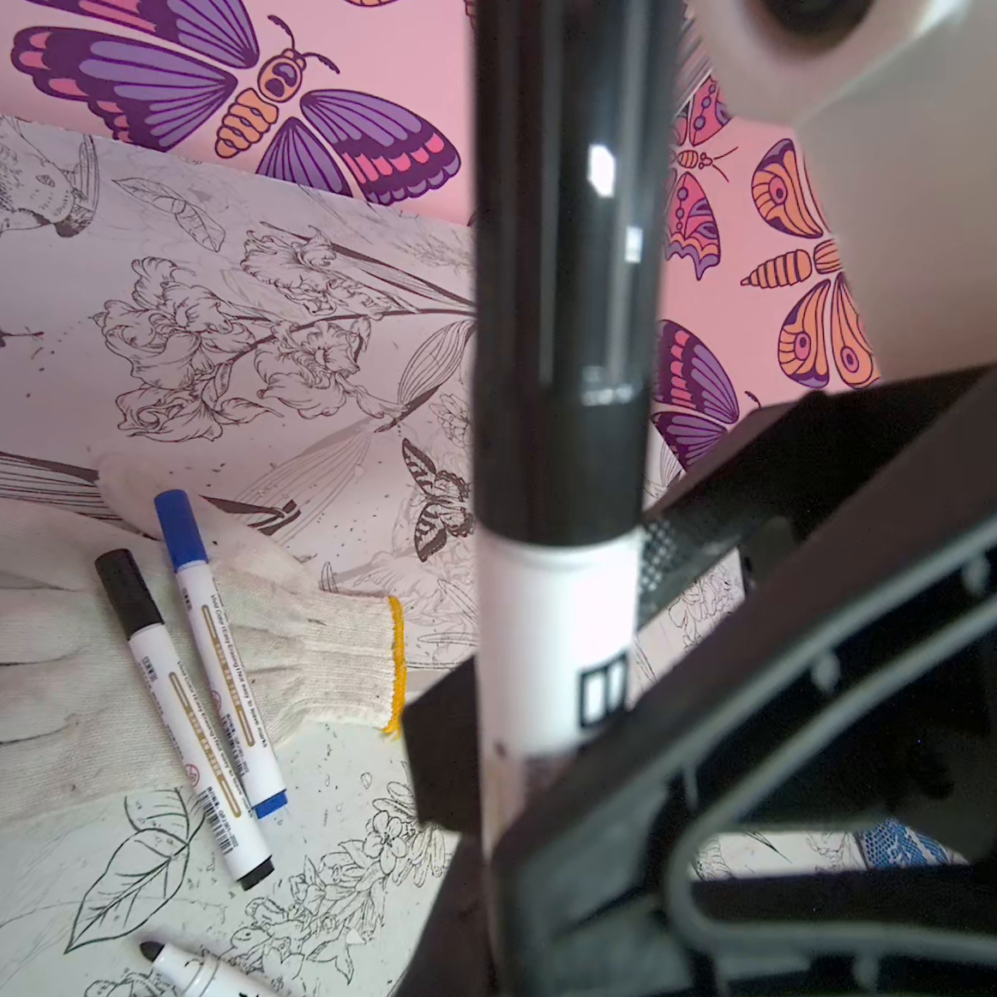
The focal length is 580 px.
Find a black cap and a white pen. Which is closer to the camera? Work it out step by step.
Black cap: at (118, 569), depth ≈ 23.8 cm
White pen: at (221, 994), depth ≈ 19.9 cm
Compare the depths: 19.9 < 23.8
Closer to the camera: white pen
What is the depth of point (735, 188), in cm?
62.5
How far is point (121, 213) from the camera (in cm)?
35.6
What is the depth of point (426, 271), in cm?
54.3
